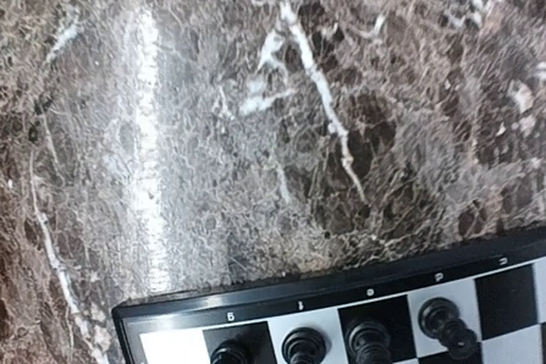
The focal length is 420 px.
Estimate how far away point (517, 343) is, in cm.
18.0
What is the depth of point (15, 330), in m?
0.193
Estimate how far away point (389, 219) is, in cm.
19.7
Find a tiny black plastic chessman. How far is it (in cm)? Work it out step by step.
Pixel: (304, 343)
Endpoints: (283, 356), (324, 356)
Apparent span = 324 - 283 = 41 px
Physical span ~ 1.8 cm
Depth = focal length * physical span / apparent span = 420 * 1.8 / 41 = 18.4 cm
